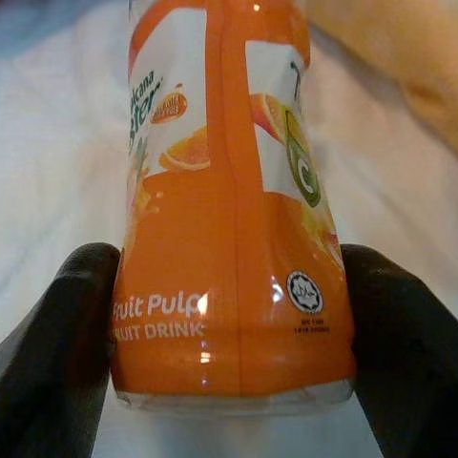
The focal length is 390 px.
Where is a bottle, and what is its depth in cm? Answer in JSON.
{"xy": [226, 191], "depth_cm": 7.3}
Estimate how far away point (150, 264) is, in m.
0.071
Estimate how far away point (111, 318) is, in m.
0.075
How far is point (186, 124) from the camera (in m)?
0.084
